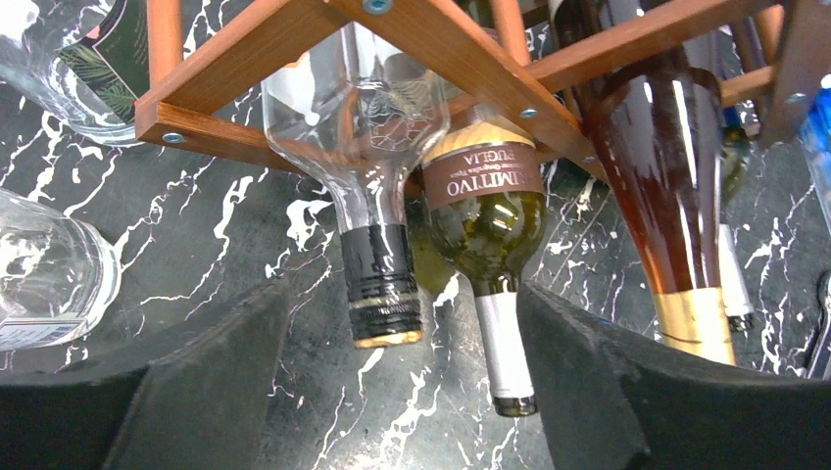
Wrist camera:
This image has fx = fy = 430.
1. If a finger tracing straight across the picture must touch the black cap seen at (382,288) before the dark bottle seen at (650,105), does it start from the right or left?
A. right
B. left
B
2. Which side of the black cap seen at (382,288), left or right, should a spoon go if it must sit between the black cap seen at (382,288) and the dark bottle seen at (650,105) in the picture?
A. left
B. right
B
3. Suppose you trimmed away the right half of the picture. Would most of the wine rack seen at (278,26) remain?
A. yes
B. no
A
